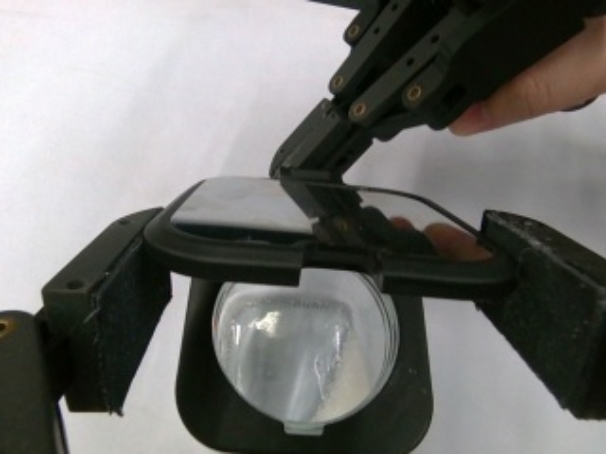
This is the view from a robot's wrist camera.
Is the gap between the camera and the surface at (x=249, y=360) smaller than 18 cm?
yes
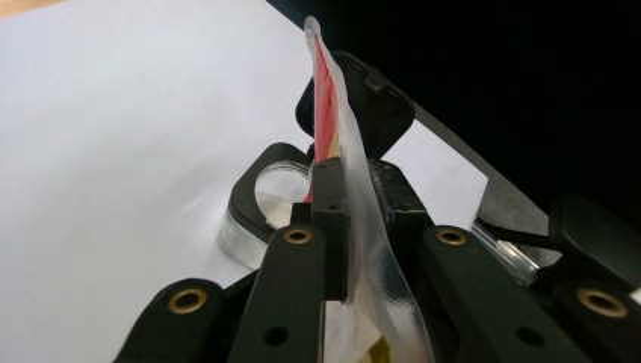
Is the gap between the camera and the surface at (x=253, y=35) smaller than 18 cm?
no
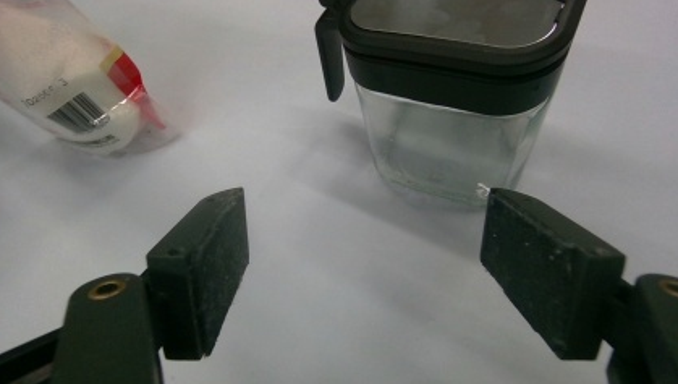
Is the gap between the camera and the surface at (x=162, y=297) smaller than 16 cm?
yes
